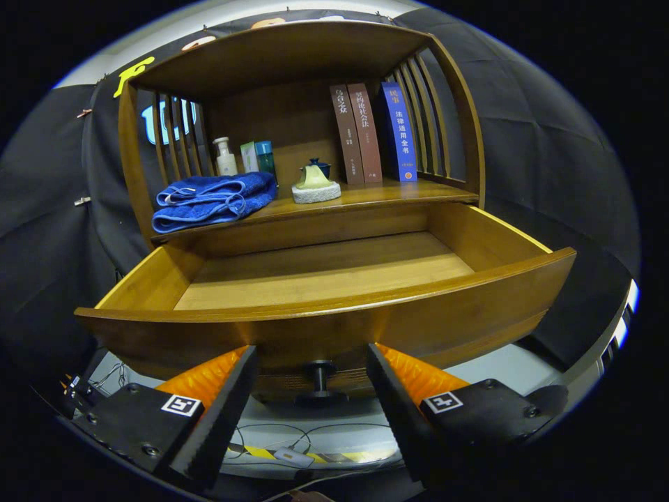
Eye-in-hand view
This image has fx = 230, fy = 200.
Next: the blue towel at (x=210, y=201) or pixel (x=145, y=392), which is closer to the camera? pixel (x=145, y=392)
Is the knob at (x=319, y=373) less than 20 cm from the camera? yes
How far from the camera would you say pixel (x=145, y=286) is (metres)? 0.230 m
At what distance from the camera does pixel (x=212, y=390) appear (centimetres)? 7.4 cm
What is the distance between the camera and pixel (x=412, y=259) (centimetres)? 36.1 cm
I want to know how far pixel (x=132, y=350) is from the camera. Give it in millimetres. 124 mm
